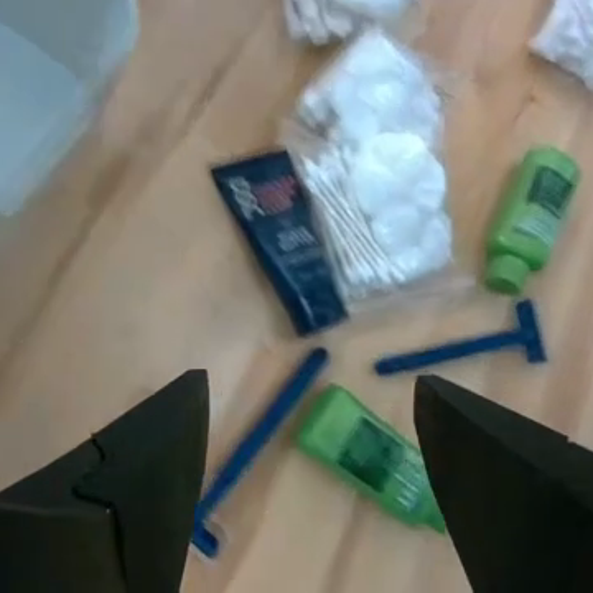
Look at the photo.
In the pointing direction, the distance still to close between the jaws and the small green bottle seen at x=529, y=221 is 0.217 m.
The small green bottle seen at x=529, y=221 is positioned to the gripper's right.
